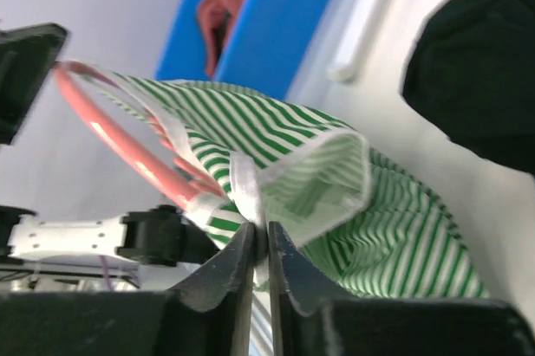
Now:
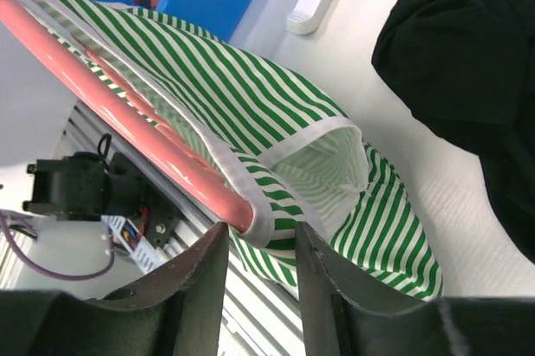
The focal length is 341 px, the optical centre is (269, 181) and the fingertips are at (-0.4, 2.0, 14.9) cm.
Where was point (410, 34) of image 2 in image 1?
[432, 59]
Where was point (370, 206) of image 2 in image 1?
[408, 238]
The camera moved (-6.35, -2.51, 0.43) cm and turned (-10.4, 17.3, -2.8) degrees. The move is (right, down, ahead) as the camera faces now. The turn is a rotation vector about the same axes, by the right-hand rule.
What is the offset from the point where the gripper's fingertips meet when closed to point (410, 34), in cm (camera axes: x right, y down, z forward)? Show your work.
Match in image 1: (432, 59)
Lens distortion: small
Without the rotation = (432, 59) rotated by (10.4, -17.3, 2.8) degrees = (333, 5)
Shift in x = 333 − 410 = -77 px
Pixels from centre = 333 − 269 = 64 px
Depth = (focal length × move right − pixels from centre × move ahead) ÷ shift = (341 × (-6.35) − 64 × 0.43) ÷ (-77) = (-2165.35 − 27.52) ÷ (-77) = -2192.87 ÷ (-77) = 28.5 cm
Right of the camera ≈ 12.0 cm
Down from the camera ≈ -12.5 cm
From the fingertips = (right, down, depth) − fingertips = (12.0, -12.5, 28.5) − (-0.4, 2.0, 14.9) = (12.4, -14.5, 13.6) cm
Would closing now pinch that exact spot? no
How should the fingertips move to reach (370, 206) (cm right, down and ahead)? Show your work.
Match in image 1: (408, 238)
Lens distortion: small
Without the rotation = (408, 238) rotated by (10.4, -17.3, 2.8) degrees = (296, 177)
Shift in x = 296 − 370 = -74 px
Pixels from centre = 296 − 269 = 27 px
Depth = (focal length × move right − pixels from centre × move ahead) ÷ shift = (341 × (-6.35) − 27 × 0.43) ÷ (-74) = (-2165.35 − 11.61) ÷ (-74) = -2176.96 ÷ (-74) = 29.4 cm
Right of the camera = (x − centre x) × depth ÷ focal length = (370 − 269) × 29.4 ÷ 341 = 8.7 cm
Down from the camera = (y − centre y) × depth ÷ focal length = (206 − 181) × 29.4 ÷ 341 = 2.2 cm
From the fingertips = (right, down, depth) − fingertips = (8.7, 2.2, 29.4) − (-0.4, 2.0, 14.9) = (9.1, 0.2, 14.5) cm
Would closing now pinch that exact spot? no
